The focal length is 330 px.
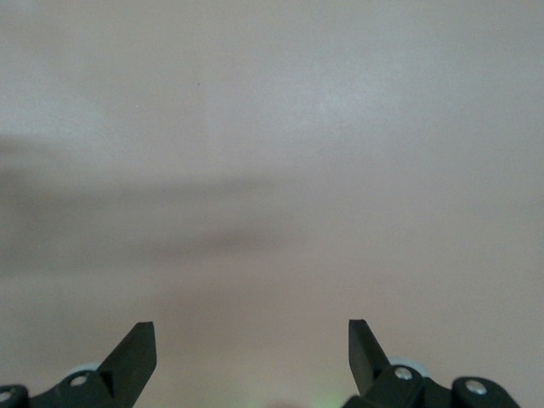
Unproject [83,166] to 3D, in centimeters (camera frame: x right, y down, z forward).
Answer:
(-34.5, -7.1, 59.2)

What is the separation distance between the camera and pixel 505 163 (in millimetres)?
573

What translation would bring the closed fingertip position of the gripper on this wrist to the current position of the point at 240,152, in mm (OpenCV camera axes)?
(-49, -153, 418)

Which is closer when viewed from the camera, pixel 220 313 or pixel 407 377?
pixel 407 377

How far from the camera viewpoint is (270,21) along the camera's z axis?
53.4 centimetres

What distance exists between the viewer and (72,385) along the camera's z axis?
3.98 inches

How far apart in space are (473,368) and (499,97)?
52.6 cm

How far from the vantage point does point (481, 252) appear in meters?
0.610

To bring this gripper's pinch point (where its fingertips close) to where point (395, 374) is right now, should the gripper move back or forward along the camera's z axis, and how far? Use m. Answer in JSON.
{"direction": "back", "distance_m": 0.060}

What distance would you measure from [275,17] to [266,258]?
417 millimetres

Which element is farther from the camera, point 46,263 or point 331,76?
point 46,263

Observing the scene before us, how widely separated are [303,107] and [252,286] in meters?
0.344

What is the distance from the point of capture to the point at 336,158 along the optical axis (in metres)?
0.580

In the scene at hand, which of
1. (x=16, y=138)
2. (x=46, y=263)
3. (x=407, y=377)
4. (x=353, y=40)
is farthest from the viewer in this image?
(x=46, y=263)

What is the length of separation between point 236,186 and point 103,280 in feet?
1.058

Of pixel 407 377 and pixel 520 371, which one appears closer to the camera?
pixel 407 377

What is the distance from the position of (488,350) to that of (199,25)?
81.3cm

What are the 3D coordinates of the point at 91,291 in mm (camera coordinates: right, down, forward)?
(-357, 168, 638)

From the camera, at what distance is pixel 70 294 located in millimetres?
640

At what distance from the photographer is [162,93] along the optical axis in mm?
562

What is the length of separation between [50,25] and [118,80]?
13.6 centimetres

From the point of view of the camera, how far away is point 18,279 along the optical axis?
2.084 ft

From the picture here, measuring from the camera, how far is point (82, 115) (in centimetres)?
57.2

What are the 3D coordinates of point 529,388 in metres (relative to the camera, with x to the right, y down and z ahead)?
(0.520, 0.372, 0.667)

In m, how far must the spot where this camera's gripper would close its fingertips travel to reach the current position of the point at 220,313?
0.511

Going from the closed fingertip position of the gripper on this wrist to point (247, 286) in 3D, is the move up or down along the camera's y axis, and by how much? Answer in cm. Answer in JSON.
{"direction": "down", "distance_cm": 9.7}

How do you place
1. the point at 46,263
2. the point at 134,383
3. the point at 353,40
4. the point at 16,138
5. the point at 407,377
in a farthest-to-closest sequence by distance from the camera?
the point at 46,263
the point at 16,138
the point at 353,40
the point at 134,383
the point at 407,377
